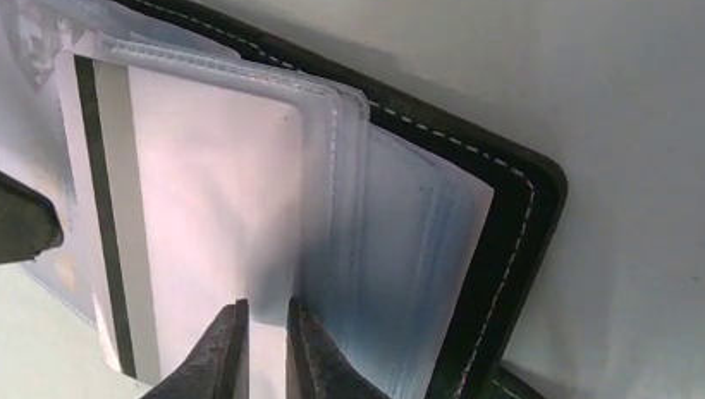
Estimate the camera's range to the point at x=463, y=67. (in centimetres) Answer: 11.3 cm
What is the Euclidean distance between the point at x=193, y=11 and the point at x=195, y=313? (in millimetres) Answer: 64 mm
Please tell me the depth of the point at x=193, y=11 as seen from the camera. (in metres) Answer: 0.139 m
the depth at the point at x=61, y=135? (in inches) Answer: 6.7 in
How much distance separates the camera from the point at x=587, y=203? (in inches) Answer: 4.3 in
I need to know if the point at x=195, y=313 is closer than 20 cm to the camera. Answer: yes
